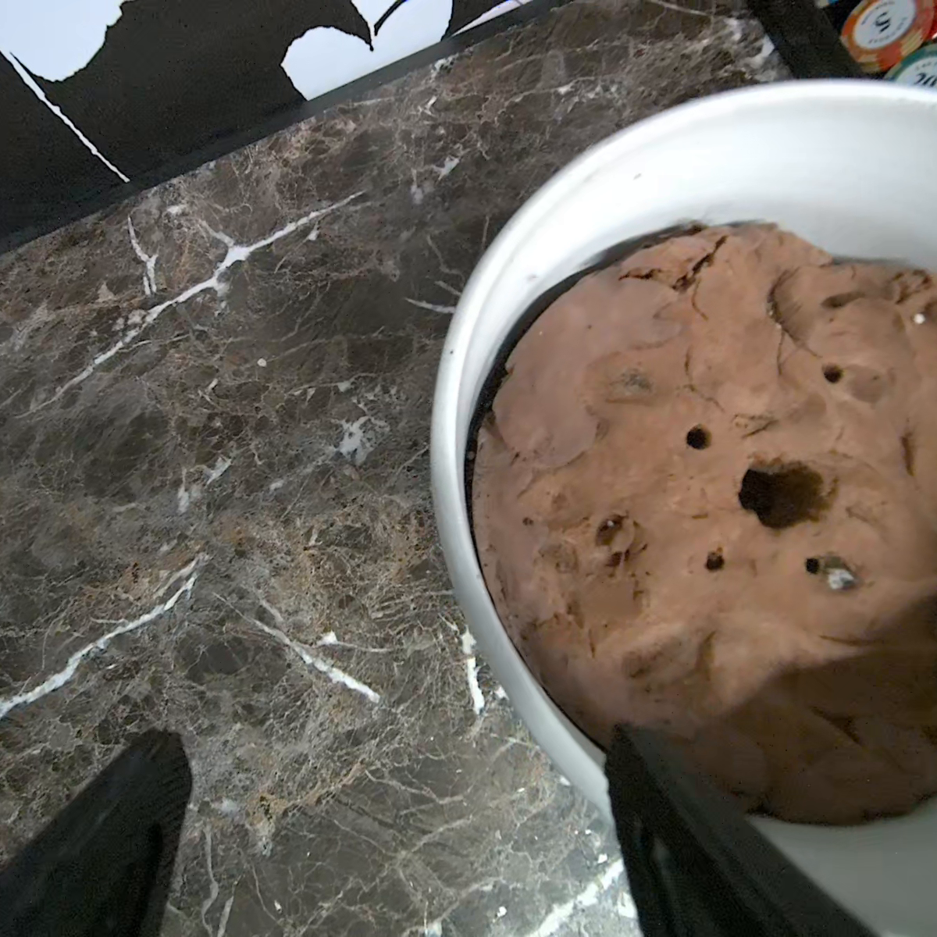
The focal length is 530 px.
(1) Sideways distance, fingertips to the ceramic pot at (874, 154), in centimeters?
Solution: Right: 14.2 cm
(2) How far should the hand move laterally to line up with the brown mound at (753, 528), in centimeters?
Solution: Right: 10.9 cm
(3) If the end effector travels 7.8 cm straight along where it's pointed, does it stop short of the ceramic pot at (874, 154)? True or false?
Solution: True
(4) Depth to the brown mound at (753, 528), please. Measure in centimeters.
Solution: Approximately 16.0 cm
